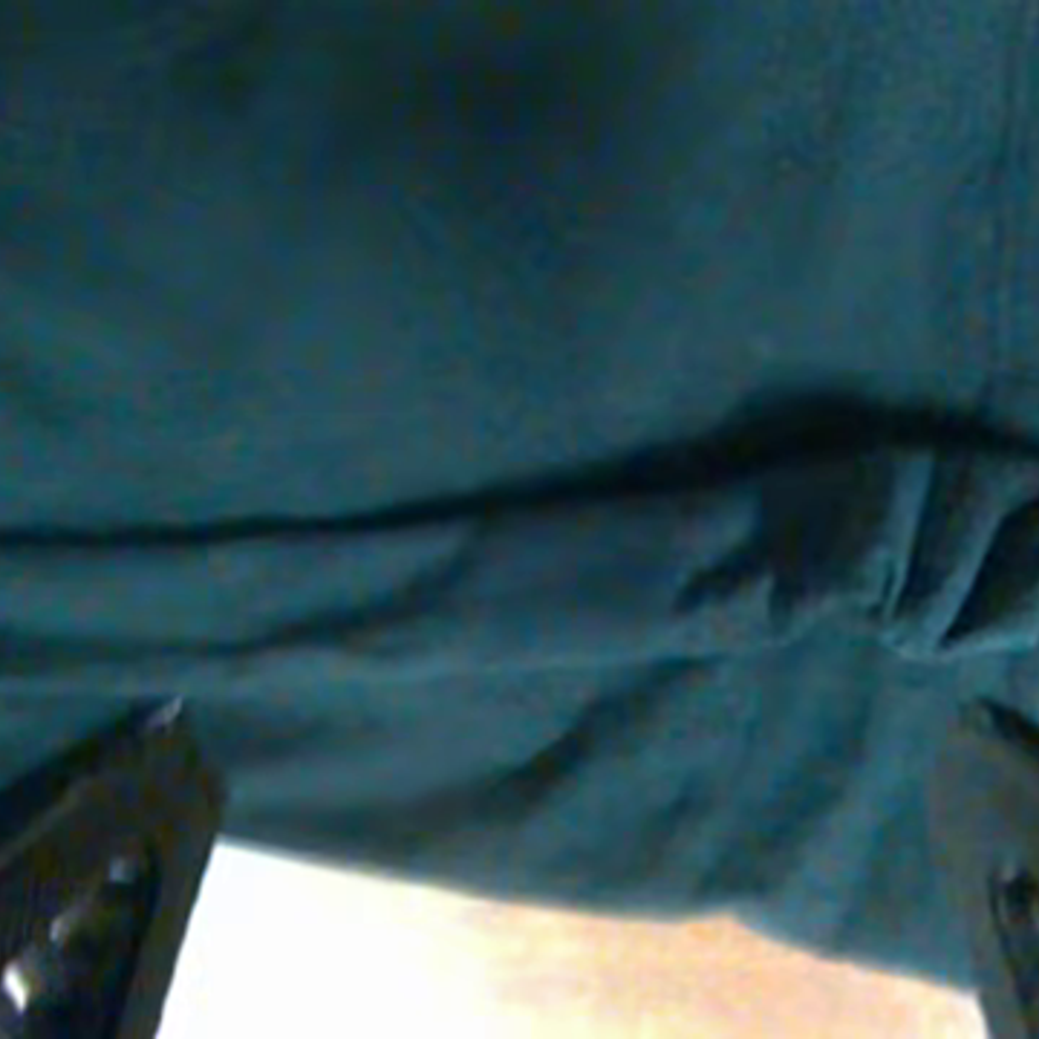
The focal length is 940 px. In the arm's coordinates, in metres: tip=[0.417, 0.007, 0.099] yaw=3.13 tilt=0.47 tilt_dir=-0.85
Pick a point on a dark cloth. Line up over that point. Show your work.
Dark cloth: at (497, 388)
Going straight down, the gripper lands at: (734, 641)
Gap right in the image ≈ -0.051 m
Gap up in the image ≈ 0.053 m
Image right, in the arm's axes = (cos(yaw), sin(yaw)) = (cos(3.13), sin(3.13)) = (-1.000, 0.012)
Image up, in the arm's axes = (-sin(yaw), cos(yaw)) = (-0.012, -1.000)
Move = gap right × image right + gap up × image up = -0.051 × (-1.000, 0.012) + 0.053 × (-0.012, -1.000) = (0.050, -0.054) m
Goal = tip + move = (0.417, 0.007) + (0.050, -0.054) = (0.467, -0.047) m
Length of the move = √(0.050² + (-0.054)²) = 0.074 m
Lined up already (within 0.02 m)? 0.074 ≥ 0.02, so no
